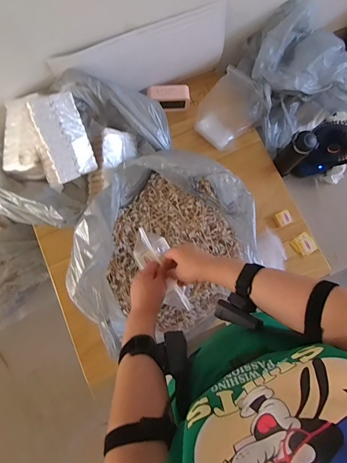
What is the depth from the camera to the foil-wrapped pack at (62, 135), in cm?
81.6
